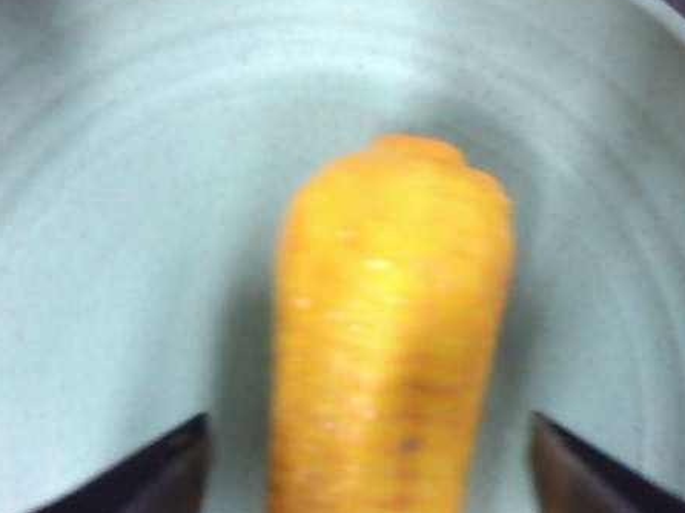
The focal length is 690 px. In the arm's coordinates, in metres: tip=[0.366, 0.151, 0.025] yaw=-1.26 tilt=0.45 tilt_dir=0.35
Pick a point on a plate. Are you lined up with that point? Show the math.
Plate: at (105, 111)
Going straight down, the gripper lands at: (371, 431)
Offset right in the picture ≈ -0.054 m
Offset up in the picture ≈ 0.063 m
Picture right, in the arm's axes = (cos(yaw), sin(yaw)) = (cos(-1.26), sin(-1.26)) = (0.306, -0.952)
Picture up, in the arm's axes = (-sin(yaw), cos(yaw)) = (0.952, 0.306)
Move = offset right · picture right + offset up · picture up = -0.054 · (0.306, -0.952) + 0.063 · (0.952, 0.306) = (0.043, 0.071) m
Target = tip + move = (0.366, 0.151) + (0.043, 0.071) = (0.409, 0.222) m
Length of the move = √(0.043² + 0.071²) = 0.083 m
Lined up (within 0.02 m)? 0.083 ≥ 0.02, so no
